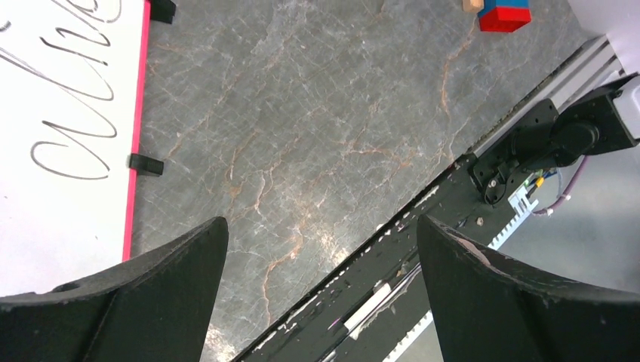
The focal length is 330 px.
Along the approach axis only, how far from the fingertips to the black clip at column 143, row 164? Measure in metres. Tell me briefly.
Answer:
Something like 0.110 metres.
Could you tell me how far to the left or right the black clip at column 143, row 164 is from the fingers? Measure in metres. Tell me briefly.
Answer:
From here, 0.154 metres left.
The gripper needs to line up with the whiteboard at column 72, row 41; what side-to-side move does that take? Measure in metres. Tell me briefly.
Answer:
Just about 0.187 metres left.
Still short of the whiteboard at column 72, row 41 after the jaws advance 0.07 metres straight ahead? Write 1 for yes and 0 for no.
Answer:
1
